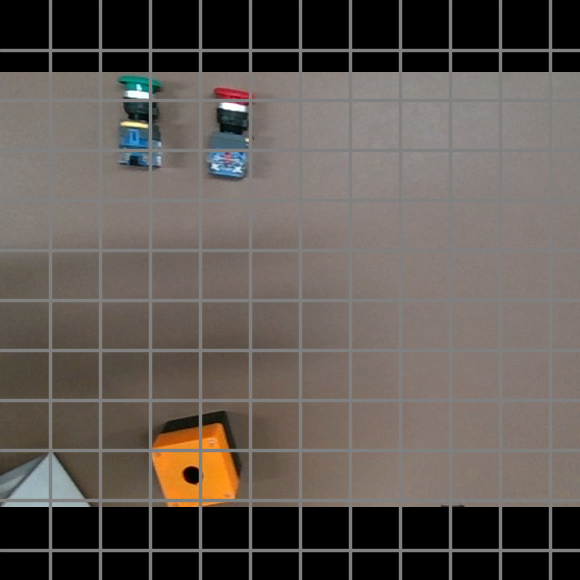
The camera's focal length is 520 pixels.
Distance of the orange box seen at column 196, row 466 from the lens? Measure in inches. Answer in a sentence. Relative to the camera, the orange box seen at column 196, row 466 sits at a depth of 21.0in.
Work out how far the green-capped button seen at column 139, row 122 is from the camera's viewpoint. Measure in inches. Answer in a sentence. The estimated depth of the green-capped button seen at column 139, row 122 from the camera is 19.3in.
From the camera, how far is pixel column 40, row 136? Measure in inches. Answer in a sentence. Judging by eye, pixel column 40, row 136 is 20.9in from the camera.
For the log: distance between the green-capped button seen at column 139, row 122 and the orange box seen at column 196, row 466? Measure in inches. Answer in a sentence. The vector from the green-capped button seen at column 139, row 122 to the orange box seen at column 196, row 466 has a length of 13.4in.
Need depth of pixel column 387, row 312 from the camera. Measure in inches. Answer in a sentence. Along the camera's viewing axis, pixel column 387, row 312 is 21.7in out.
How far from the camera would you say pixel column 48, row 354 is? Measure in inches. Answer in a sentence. The range from the camera to pixel column 48, row 354 is 22.9in.
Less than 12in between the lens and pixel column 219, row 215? No.
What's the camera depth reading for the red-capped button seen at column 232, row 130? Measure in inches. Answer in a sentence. From the lens, the red-capped button seen at column 232, row 130 is about 19.7in away.
